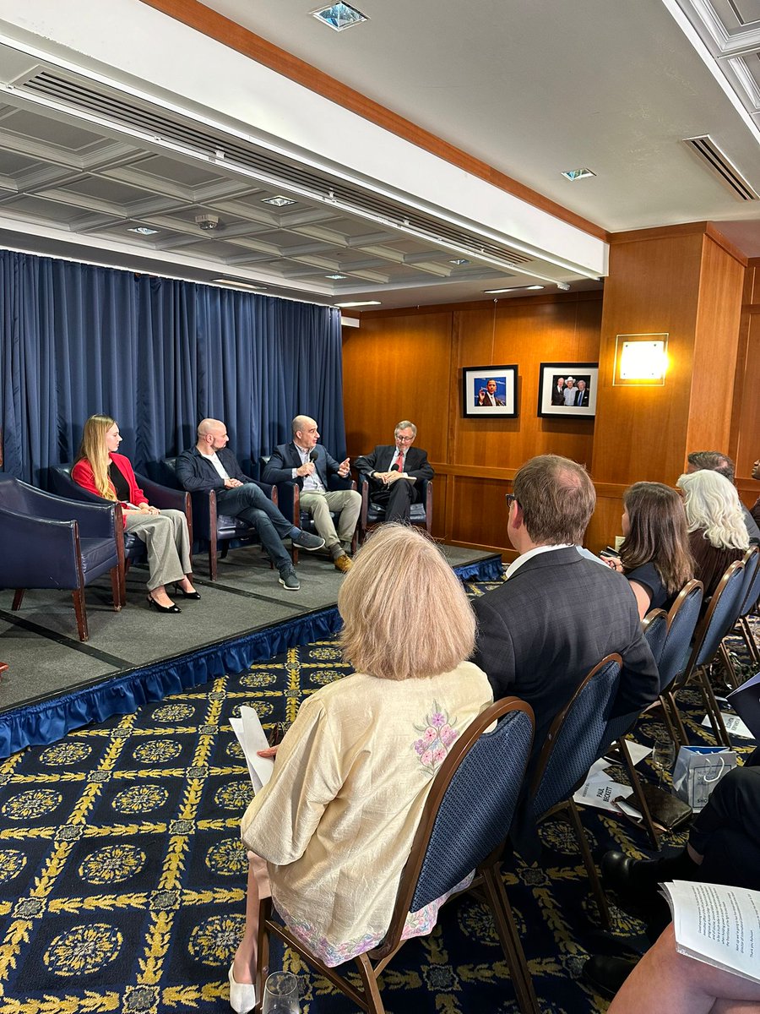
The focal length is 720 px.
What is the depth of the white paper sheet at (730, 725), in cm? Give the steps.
Edge pixels: (702, 721), (753, 738)
True size ≈ 25.8 cm
Apparent size = √((753 - 702)² + (738 - 721)²) = 54 px
Depth = focal length × true size / apparent size = 720 × 25.8 / 54 = 344.0 cm
